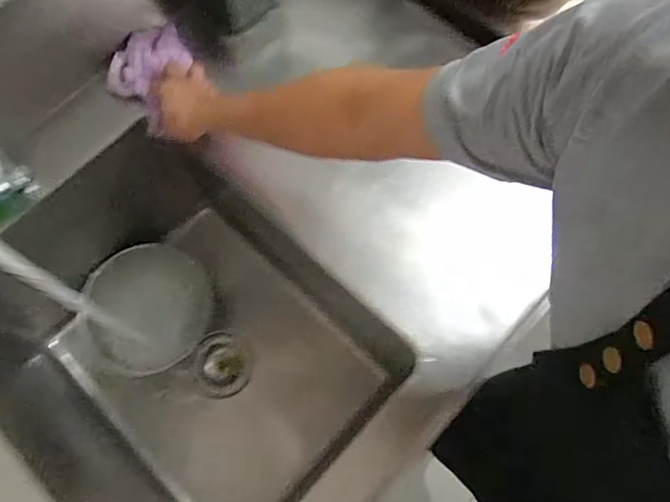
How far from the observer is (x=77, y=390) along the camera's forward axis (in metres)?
0.866

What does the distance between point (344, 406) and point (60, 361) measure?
0.516 metres

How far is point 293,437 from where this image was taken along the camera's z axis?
878mm

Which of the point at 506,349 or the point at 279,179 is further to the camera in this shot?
the point at 279,179

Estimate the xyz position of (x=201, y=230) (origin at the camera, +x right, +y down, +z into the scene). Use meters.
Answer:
(-0.249, -0.039, 0.923)

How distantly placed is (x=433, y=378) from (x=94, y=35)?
0.697m

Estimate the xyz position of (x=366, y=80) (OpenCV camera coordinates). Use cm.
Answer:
(2.8, -14.9, 43.4)

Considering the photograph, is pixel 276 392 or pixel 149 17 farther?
pixel 276 392

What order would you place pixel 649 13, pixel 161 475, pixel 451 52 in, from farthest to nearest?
1. pixel 161 475
2. pixel 451 52
3. pixel 649 13

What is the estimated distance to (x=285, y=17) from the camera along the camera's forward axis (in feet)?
2.269

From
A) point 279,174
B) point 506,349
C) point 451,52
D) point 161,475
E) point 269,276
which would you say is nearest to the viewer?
point 506,349

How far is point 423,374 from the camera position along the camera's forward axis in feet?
1.910

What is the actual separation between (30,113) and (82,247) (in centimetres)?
22.2

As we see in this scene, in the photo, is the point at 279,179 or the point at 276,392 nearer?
the point at 279,179

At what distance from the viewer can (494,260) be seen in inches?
23.62

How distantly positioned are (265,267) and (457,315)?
0.456 m

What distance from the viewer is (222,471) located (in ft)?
2.755

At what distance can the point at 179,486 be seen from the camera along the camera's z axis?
32.06 inches

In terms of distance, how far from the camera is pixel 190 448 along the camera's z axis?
84.6 centimetres

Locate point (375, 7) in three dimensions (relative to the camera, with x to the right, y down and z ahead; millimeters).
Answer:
(58, -348, 711)

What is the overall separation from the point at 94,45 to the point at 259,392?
63.5cm

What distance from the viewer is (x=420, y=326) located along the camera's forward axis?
607 millimetres

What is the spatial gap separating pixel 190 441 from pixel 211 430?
38 millimetres
